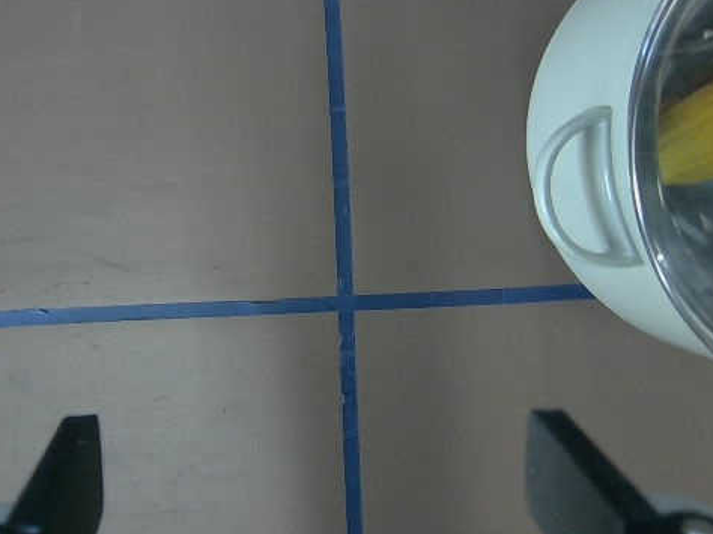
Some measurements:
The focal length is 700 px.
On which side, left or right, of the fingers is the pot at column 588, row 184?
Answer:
I'd say right.
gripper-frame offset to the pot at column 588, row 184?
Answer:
It's 0.142 m right, 0.038 m up and 0.164 m forward in the gripper's frame.
